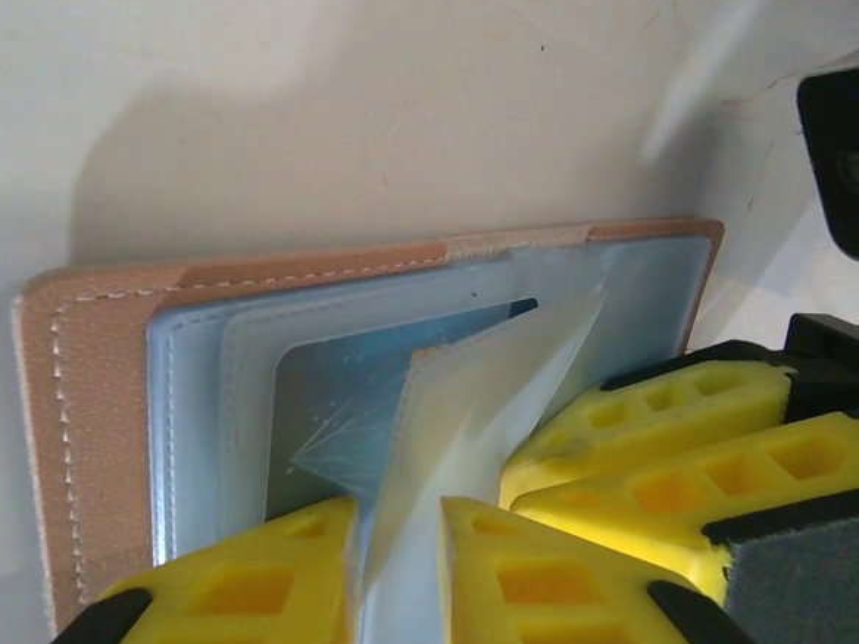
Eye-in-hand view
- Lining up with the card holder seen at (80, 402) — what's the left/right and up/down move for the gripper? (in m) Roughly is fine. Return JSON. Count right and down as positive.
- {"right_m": -0.04, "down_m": -0.03}
